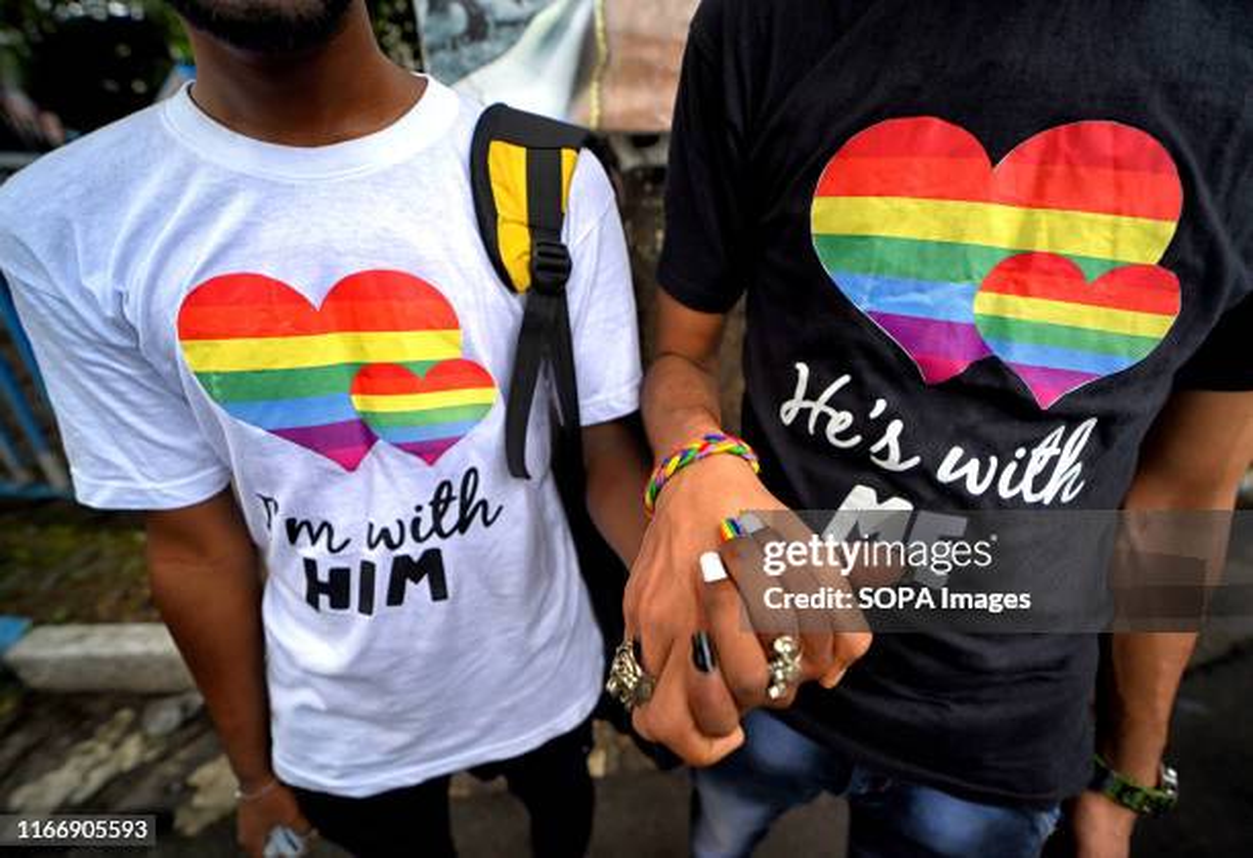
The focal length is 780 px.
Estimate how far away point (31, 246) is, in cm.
48.7
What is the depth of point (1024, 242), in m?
0.468
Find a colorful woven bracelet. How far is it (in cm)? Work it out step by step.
Location: (693, 457)
Endpoints: (645, 490), (742, 441)
Size in pixels = √((742 − 645)² + (490 − 441)²) = 109 px
Physical size ≈ 6.6 cm
Distance = focal length × physical size / size in pixels = 780 × 6.6 / 109 = 47.2 cm
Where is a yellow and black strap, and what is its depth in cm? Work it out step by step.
Location: (529, 256)
Endpoints: (512, 109), (529, 478)
Size in pixels = √((529 − 512)² + (478 − 109)²) = 369 px
Physical size ≈ 25.5 cm
Distance = focal length × physical size / size in pixels = 780 × 25.5 / 369 = 53.9 cm
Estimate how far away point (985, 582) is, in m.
0.532
